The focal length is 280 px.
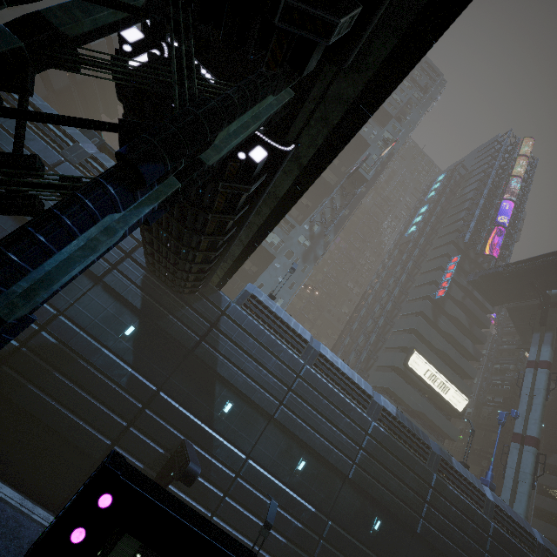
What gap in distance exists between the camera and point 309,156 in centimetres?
607

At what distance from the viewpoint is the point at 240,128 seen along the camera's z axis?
4504 millimetres

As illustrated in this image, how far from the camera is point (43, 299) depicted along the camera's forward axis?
310 centimetres

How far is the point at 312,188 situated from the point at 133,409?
38350 millimetres

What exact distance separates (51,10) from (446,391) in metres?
44.0

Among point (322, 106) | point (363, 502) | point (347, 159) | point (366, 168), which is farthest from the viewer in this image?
point (347, 159)

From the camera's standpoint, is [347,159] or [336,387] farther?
[347,159]

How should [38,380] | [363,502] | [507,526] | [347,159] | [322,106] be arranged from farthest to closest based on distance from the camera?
[347,159]
[507,526]
[363,502]
[38,380]
[322,106]

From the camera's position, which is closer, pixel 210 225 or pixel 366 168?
pixel 210 225

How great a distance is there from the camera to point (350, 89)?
183 inches

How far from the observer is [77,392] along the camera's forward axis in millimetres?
12859

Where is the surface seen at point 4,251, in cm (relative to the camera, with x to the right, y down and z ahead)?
(-225, -22, 229)

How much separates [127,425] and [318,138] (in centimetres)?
1516

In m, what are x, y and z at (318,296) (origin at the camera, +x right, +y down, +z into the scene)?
(9.14, 4.12, 64.31)

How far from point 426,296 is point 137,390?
127 feet

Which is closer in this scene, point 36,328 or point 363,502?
point 36,328

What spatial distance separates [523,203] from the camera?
171 feet

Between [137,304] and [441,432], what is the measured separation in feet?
129

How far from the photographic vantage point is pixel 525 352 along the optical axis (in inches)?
1724

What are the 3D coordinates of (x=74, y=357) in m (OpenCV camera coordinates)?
(-9.64, 3.72, 13.16)

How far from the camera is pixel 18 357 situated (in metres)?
12.4

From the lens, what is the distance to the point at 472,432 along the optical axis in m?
25.0

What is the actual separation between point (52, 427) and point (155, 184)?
14.5 m
